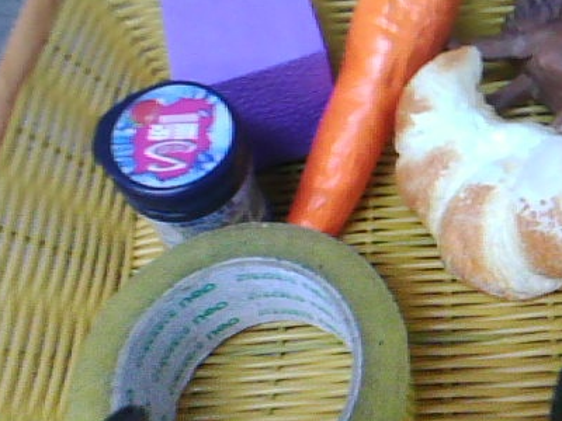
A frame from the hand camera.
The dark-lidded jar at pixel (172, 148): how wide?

Around 1.8 inches

